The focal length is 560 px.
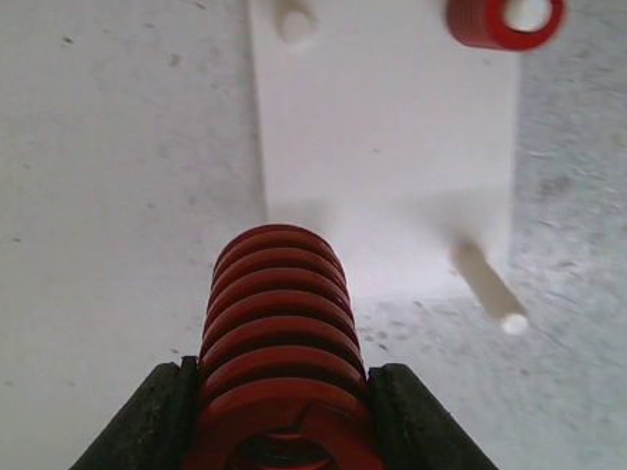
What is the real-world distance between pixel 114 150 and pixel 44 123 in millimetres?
37

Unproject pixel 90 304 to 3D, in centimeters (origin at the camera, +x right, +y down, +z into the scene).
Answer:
(-12.3, 3.8, 30.3)

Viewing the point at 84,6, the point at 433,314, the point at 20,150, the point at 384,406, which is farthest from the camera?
the point at 433,314

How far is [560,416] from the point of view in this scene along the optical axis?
337 mm

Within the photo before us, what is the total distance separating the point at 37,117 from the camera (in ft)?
0.87

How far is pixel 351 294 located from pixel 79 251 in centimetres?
14.6

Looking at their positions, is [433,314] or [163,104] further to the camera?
[433,314]

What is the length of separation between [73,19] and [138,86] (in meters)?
0.04

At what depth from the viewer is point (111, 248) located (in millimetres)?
291

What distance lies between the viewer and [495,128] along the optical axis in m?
0.26

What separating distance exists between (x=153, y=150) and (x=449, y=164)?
145mm

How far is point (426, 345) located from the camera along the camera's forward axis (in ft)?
1.04

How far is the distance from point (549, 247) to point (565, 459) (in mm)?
141

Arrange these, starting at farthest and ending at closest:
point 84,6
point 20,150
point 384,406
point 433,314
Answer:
point 433,314 > point 20,150 > point 84,6 > point 384,406

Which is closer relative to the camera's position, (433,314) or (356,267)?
(356,267)

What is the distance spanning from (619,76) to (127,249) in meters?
0.26

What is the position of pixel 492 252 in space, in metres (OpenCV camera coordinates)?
(0.088, 0.008, 0.281)

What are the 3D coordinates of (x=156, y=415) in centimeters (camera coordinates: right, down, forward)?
(-2.1, 2.4, 7.4)

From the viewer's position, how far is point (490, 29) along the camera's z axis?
0.20 m

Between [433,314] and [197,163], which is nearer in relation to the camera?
[197,163]

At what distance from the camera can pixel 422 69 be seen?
24.7cm

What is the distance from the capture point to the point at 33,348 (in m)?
0.31

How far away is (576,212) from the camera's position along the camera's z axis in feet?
0.95
